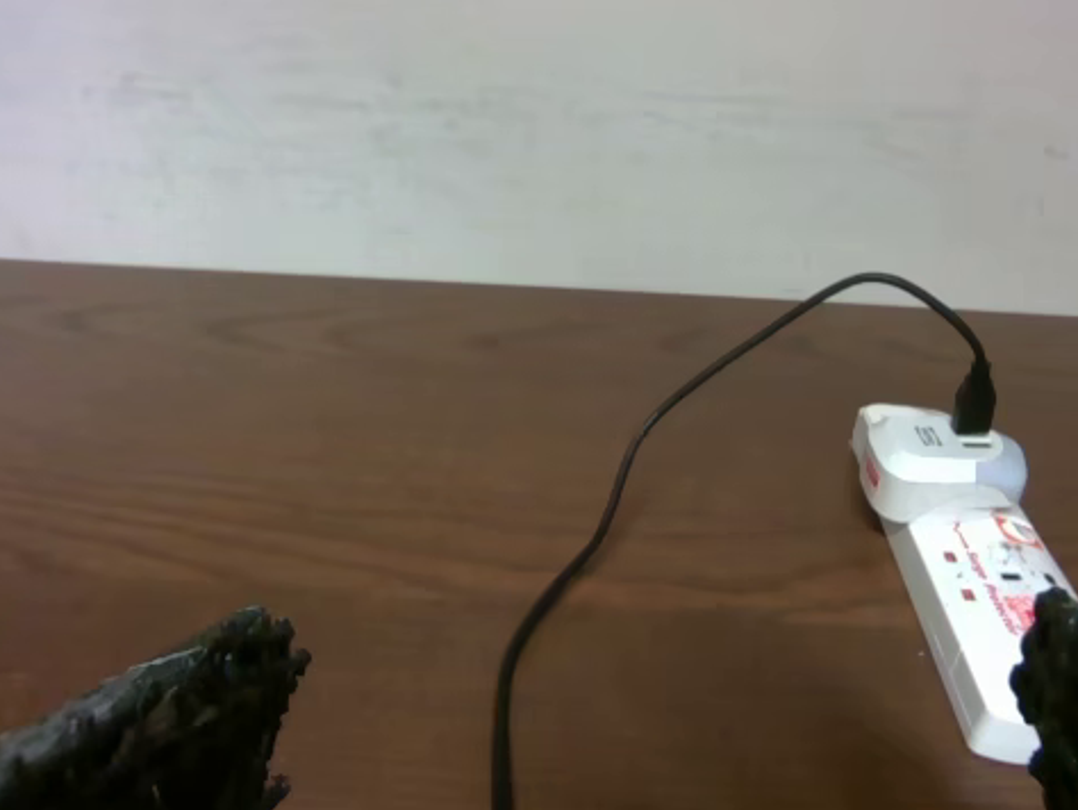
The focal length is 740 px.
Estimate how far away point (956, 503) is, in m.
0.34
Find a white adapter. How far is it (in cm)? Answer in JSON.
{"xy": [944, 478], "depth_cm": 33.2}
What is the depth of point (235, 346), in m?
0.51
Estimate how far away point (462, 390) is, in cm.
47.5
